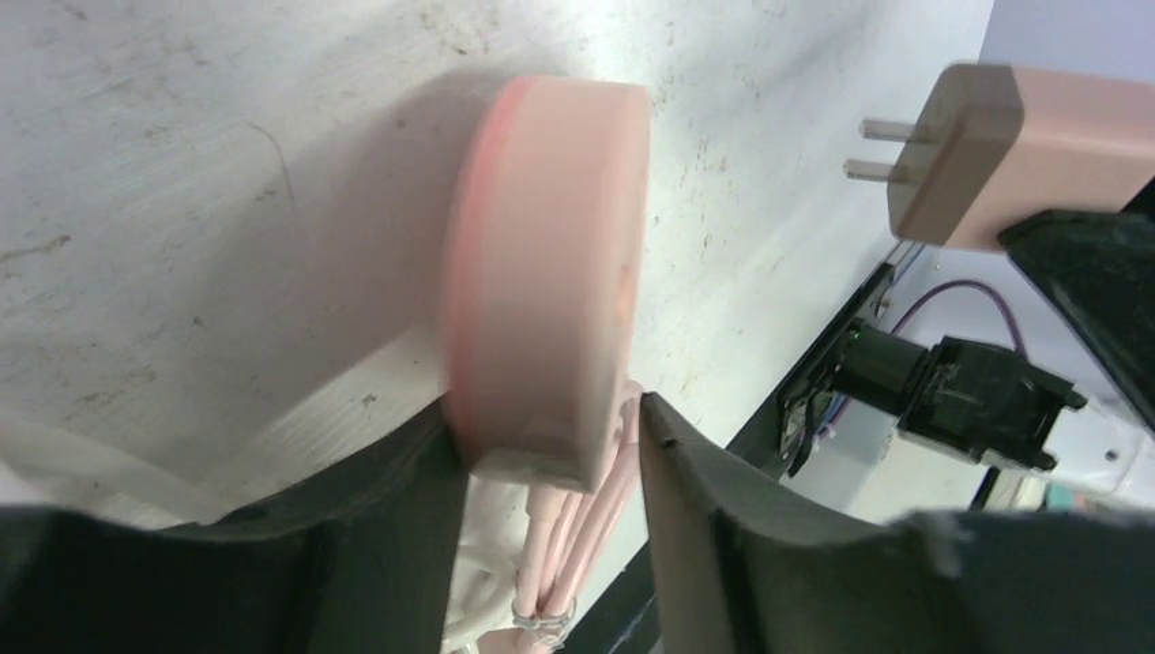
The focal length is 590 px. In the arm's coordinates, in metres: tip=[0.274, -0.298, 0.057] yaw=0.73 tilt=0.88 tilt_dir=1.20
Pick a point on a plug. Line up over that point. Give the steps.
Plug: pixel (1029, 142)
Spot straight below the gripper: (441, 335)
Error right in the image ≈ 0.082 m
Error up in the image ≈ 0.061 m
Image right, in the arm's axes = (cos(yaw), sin(yaw)) = (cos(0.73), sin(0.73)) = (0.745, 0.667)
Image up, in the arm's axes = (-sin(yaw), cos(yaw)) = (-0.667, 0.745)
Move = error right * image right + error up * image up = 0.082 * (0.745, 0.667) + 0.061 * (-0.667, 0.745) = (0.020, 0.100) m
Target = tip + move = (0.274, -0.298) + (0.020, 0.100) = (0.294, -0.198) m
Distance to move = sqrt(0.020^2 + 0.100^2) = 0.102 m
Already lined up (within 0.02 m)? 0.102 >= 0.02, so no
